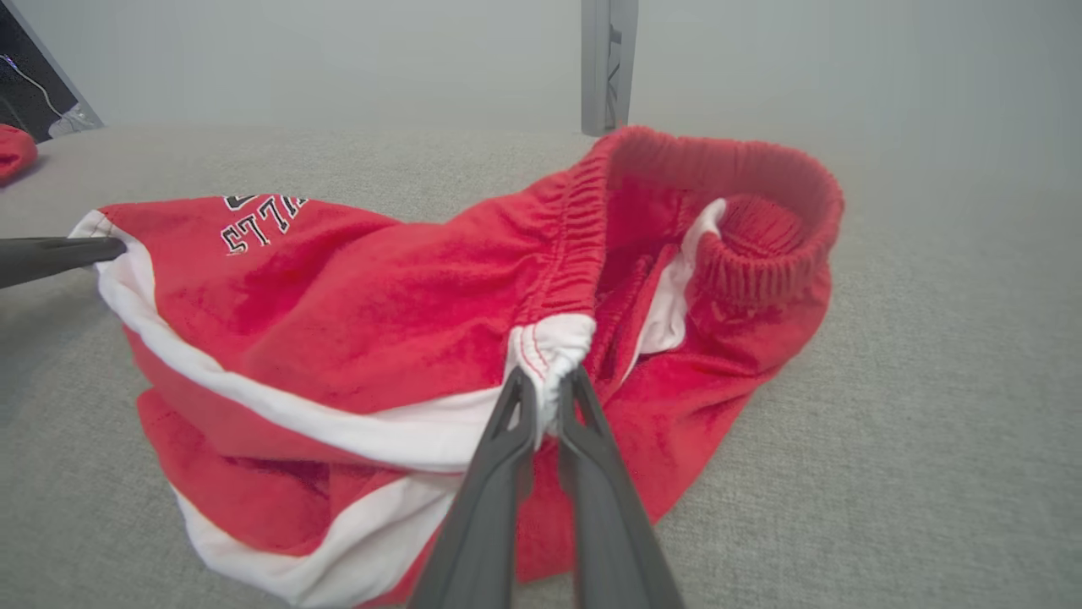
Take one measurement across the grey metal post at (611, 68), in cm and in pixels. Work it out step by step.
Real size ≈ 6.8 cm
Opposite edges: (581, 68), (632, 68)
Apparent size = 632 − 581 = 51 px
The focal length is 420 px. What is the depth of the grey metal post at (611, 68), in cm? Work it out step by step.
Distance from the camera = focal length × real size ÷ apparent size = 420 × 6.8 ÷ 51 = 56.0 cm
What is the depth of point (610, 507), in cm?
6.2
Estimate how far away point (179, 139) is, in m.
0.38
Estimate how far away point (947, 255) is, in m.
0.21
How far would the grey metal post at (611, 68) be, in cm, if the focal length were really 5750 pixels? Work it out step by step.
Distance from the camera = focal length × real size ÷ apparent size = 5750 × 6.8 ÷ 51 = 766.7 cm
